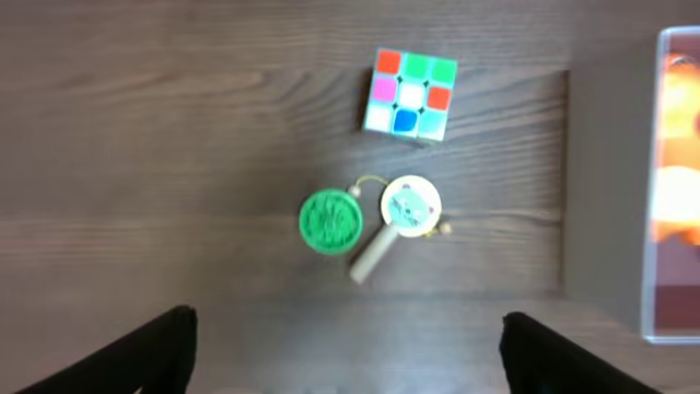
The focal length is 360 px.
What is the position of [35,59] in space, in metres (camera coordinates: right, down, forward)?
(-0.268, -0.117, 0.297)

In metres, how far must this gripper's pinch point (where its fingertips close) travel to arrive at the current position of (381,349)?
0.25

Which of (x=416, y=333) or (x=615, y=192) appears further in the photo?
(x=416, y=333)

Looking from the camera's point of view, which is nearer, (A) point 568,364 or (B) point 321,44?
(A) point 568,364

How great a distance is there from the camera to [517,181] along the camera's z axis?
30.4 cm

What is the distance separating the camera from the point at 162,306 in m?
0.32

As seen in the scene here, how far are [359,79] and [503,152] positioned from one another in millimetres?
137

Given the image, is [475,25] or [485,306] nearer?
[475,25]

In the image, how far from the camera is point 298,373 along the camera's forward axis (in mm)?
322

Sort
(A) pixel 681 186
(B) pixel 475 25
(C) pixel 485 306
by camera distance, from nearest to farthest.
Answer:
(A) pixel 681 186 → (B) pixel 475 25 → (C) pixel 485 306

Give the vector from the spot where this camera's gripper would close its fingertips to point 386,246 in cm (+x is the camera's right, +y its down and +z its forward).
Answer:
(3.0, 0.7, 20.3)

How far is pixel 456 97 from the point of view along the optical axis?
29.8 centimetres

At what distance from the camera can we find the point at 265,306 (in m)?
0.32

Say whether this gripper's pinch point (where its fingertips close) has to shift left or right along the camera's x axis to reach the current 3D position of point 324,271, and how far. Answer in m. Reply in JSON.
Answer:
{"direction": "left", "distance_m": 0.023}

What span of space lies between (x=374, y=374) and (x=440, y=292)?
9.6 cm

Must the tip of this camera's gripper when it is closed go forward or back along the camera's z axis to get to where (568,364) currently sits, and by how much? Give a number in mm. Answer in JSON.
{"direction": "back", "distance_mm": 28}

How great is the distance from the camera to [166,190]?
307mm

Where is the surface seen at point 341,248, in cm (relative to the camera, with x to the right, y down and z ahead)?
(-0.8, 4.1, 29.0)

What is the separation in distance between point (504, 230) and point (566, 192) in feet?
0.20

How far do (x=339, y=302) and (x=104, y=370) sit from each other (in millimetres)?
263

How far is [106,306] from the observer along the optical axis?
1.043 ft

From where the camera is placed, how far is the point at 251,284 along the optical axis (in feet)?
1.03

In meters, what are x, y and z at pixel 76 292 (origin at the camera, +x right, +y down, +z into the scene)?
(-0.249, 0.085, 0.317)

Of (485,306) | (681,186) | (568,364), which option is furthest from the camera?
(485,306)

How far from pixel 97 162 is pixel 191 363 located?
0.938 feet

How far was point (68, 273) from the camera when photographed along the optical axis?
31.5 centimetres

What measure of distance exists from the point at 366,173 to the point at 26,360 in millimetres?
355
